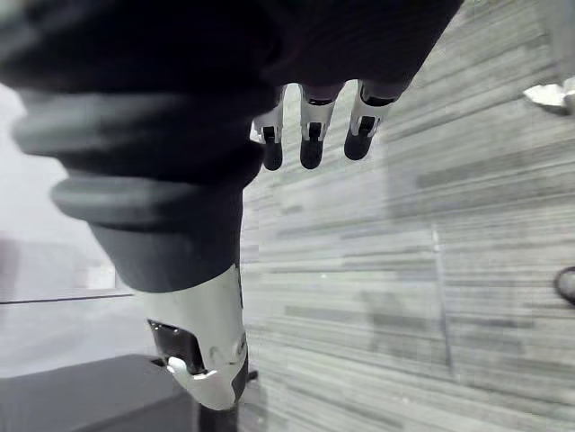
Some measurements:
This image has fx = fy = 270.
[INFO] depth diff pixel 487,301 - pixel 159,340 (centimetres): 44.5
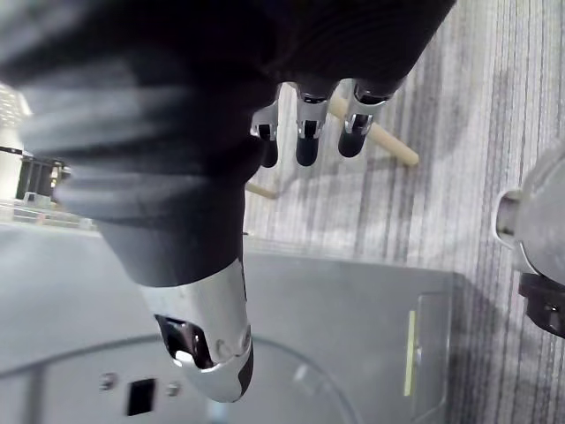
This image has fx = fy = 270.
[INFO] depth diff pixel 505,386 - pixel 371,280 (centimetres): 10.3
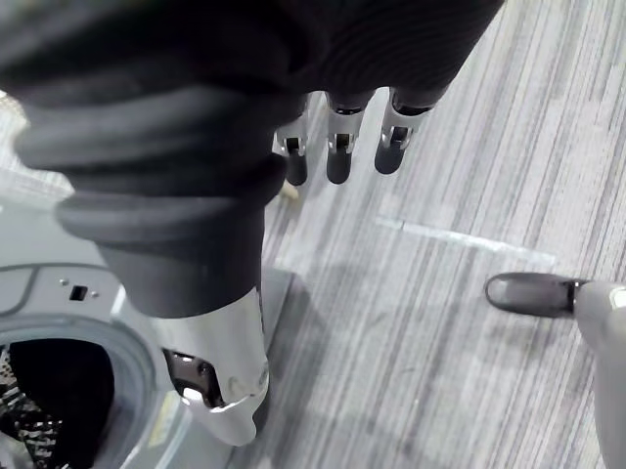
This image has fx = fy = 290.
[INFO] depth diff pixel 345,300 - pixel 149,353 (centimetres): 25.3
